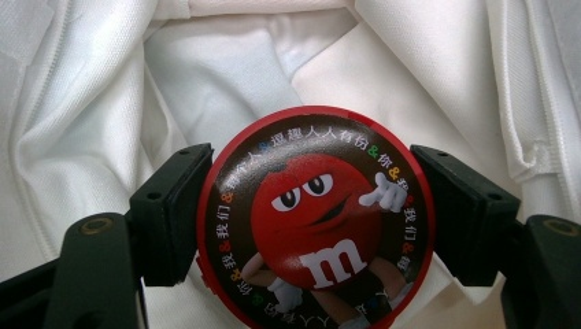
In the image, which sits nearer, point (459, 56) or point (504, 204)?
point (504, 204)

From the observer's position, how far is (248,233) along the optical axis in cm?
6.9

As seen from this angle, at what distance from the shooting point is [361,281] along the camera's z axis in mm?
69

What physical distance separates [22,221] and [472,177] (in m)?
0.155

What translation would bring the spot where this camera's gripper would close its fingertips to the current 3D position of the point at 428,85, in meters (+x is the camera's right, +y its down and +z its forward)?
(0.060, -0.042, 0.039)

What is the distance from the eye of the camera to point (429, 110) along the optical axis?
167 mm

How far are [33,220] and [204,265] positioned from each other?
93 millimetres

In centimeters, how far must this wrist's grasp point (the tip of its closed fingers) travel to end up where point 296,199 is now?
4.4

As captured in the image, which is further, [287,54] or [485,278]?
[287,54]

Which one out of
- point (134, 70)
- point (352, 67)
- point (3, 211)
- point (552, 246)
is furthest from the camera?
point (352, 67)

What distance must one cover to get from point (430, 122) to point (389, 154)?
112mm

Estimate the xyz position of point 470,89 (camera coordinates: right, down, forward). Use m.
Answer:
(0.087, -0.036, 0.143)

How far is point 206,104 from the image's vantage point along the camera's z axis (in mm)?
179

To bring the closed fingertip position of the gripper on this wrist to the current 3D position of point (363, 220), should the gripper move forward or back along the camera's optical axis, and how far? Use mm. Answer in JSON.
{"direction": "back", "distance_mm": 42}

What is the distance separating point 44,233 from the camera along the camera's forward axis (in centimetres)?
11.8

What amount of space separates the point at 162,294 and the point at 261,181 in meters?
0.071

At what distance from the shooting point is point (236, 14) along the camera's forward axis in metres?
0.174

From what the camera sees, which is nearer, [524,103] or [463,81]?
[524,103]

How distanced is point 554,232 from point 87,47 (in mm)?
170

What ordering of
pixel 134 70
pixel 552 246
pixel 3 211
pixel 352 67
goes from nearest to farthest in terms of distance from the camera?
1. pixel 552 246
2. pixel 3 211
3. pixel 134 70
4. pixel 352 67

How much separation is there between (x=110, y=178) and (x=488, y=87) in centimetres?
17.9

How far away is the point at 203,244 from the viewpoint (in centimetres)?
7.1

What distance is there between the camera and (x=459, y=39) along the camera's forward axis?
14.2 cm

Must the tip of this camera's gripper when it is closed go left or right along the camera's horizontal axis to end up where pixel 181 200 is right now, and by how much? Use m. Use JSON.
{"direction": "left", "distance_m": 0.036}

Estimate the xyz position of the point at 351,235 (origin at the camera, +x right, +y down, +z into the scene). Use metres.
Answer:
(0.014, 0.016, 0.069)

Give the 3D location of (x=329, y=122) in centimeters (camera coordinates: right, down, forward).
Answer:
(0.9, -1.0, 7.2)

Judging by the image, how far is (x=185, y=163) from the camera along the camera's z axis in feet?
0.270
